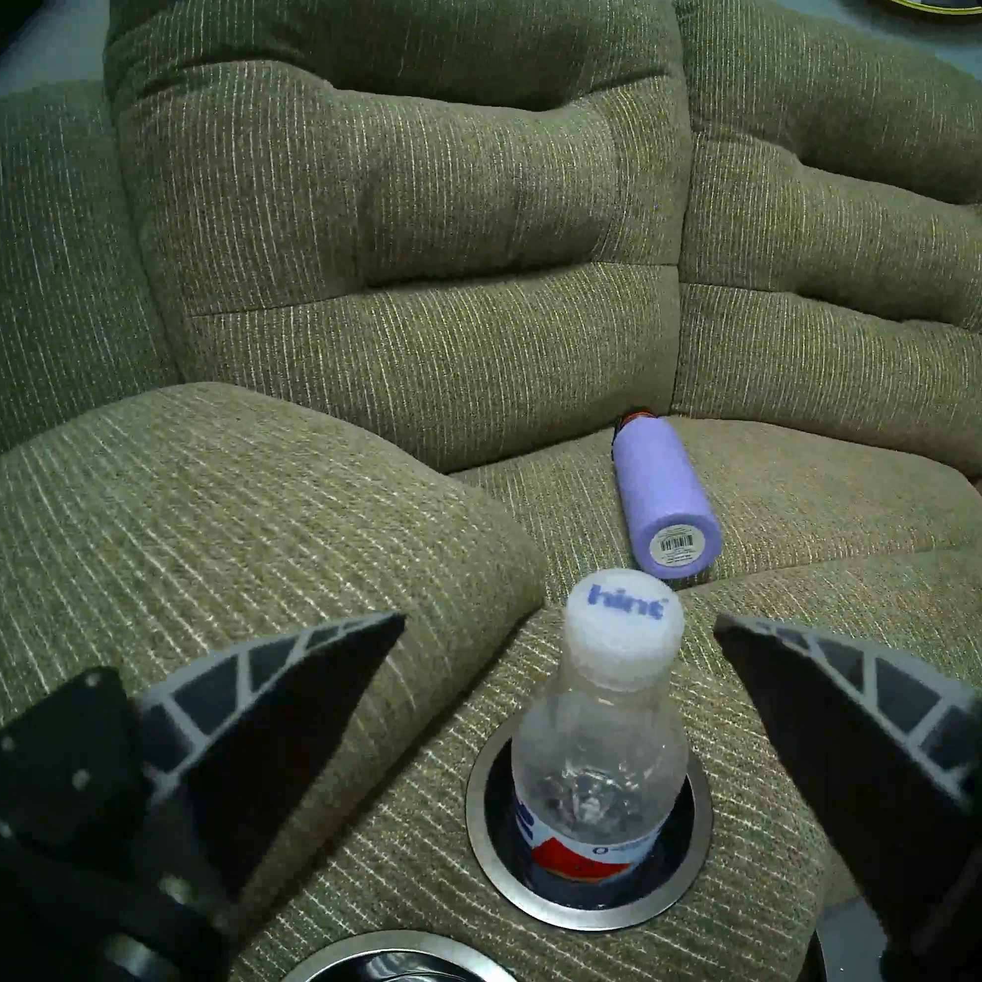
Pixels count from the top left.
Query: What's the lavender metal flask's width? (in cm) Leave out the unit.
Result: 7.0
Query: Please report the distance between the lens and the lavender metal flask. (in cm) Leave out the unit.
Result: 37.8
Query: How far into the scene is the cup holder, counting from the camera? (in cm) Leave out the unit.
Result: 17.9
Query: distance the lavender metal flask at [665, 508] and the cup holder at [679, 865]
(in cm) Leave out the unit.
Result: 24.6
